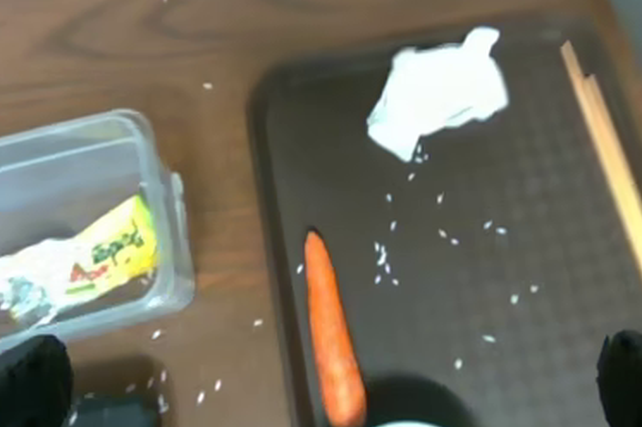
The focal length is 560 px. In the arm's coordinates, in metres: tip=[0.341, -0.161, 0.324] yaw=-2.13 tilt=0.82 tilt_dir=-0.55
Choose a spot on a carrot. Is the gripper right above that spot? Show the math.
Carrot: pixel (333, 327)
Where the gripper would land: (340, 373)
Offset right in the image ≈ -0.005 m
Offset up in the image ≈ 0.030 m
Image right, in the arm's axes = (cos(yaw), sin(yaw)) = (cos(-2.13), sin(-2.13)) = (-0.531, -0.848)
Image up, in the arm's axes = (-sin(yaw), cos(yaw)) = (0.848, -0.531)
Move = offset right × image right + offset up × image up = -0.005 × (-0.531, -0.848) + 0.030 × (0.848, -0.531) = (0.028, -0.012) m
New position = tip + move = (0.341, -0.161) + (0.028, -0.012) = (0.369, -0.173) m
Distance to move = √(0.028² + (-0.012)²) = 0.030 m
Lined up (within 0.02 m)? 0.030 ≥ 0.02, so no
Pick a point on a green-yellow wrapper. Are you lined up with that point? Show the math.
Green-yellow wrapper: pixel (66, 264)
Where the gripper would land: (340, 373)
Offset right in the image ≈ -0.202 m
Offset up in the image ≈ 0.074 m
Image right, in the arm's axes = (cos(yaw), sin(yaw)) = (cos(-2.13), sin(-2.13)) = (-0.531, -0.848)
Image up, in the arm's axes = (-sin(yaw), cos(yaw)) = (0.848, -0.531)
Move = offset right × image right + offset up × image up = -0.202 × (-0.531, -0.848) + 0.074 × (0.848, -0.531) = (0.170, 0.132) m
New position = tip + move = (0.341, -0.161) + (0.170, 0.132) = (0.511, -0.029) m
Distance to move = √(0.170² + 0.132²) = 0.215 m
Lined up (within 0.02 m)? 0.215 ≥ 0.02, so no
